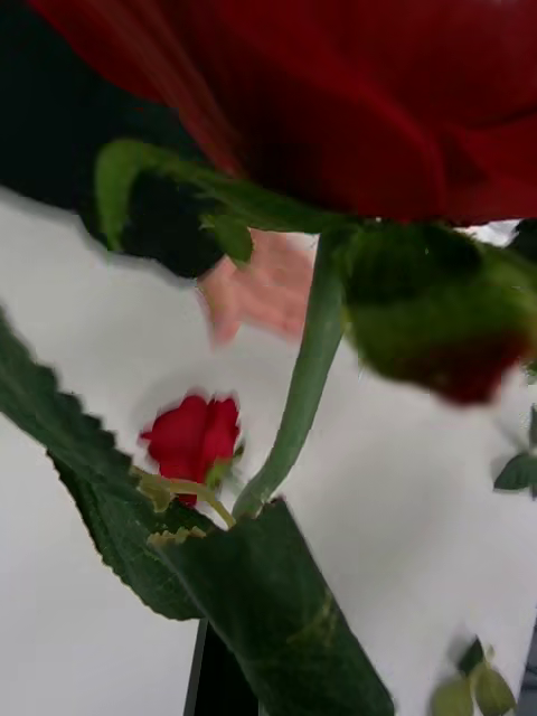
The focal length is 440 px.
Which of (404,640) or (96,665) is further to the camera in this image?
(404,640)

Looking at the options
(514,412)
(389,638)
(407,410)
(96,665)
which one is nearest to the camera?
(96,665)

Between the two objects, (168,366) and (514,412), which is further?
(514,412)

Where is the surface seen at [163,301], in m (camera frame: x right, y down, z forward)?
(-0.101, -0.056, 0.435)

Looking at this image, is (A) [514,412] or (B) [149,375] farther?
(A) [514,412]

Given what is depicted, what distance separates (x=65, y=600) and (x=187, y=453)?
0.423 feet

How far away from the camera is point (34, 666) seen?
28.1 centimetres

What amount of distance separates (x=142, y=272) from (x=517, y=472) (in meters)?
0.49

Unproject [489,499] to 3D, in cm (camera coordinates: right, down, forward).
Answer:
(25.7, 16.3, 50.1)

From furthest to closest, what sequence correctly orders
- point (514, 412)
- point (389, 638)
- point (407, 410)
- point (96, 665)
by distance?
point (514, 412) > point (407, 410) > point (389, 638) > point (96, 665)

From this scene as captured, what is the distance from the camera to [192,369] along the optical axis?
417mm

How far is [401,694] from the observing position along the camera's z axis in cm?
36.8

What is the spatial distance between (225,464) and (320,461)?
0.12m

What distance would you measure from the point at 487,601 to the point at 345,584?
170 millimetres

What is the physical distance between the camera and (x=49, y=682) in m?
0.28

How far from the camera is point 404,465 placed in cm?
47.2

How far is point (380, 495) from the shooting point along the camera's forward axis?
0.44m

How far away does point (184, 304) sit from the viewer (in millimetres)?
443

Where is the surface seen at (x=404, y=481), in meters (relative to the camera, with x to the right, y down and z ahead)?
(0.146, 0.131, 0.463)

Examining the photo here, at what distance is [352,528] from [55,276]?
0.36m

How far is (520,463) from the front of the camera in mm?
533

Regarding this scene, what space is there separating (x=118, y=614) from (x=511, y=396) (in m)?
0.54

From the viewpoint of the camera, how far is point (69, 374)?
36.8 centimetres
